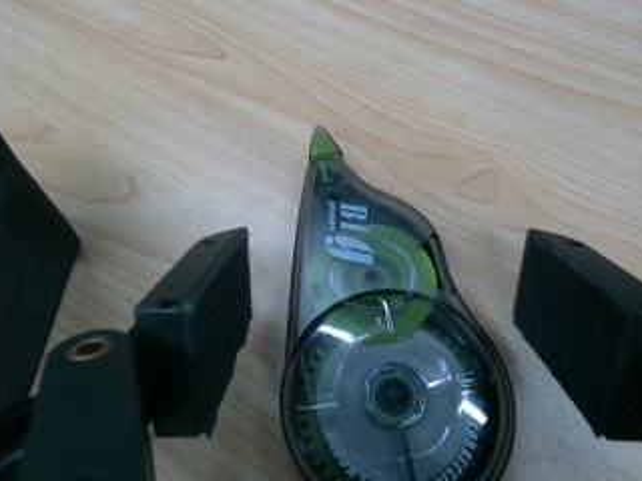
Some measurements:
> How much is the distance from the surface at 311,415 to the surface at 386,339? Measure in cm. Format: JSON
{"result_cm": 2.2}
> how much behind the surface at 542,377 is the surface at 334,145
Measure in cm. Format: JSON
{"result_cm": 2.4}
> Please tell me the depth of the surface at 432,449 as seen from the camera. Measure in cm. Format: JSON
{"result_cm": 8.4}
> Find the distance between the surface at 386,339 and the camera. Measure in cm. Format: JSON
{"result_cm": 9.5}
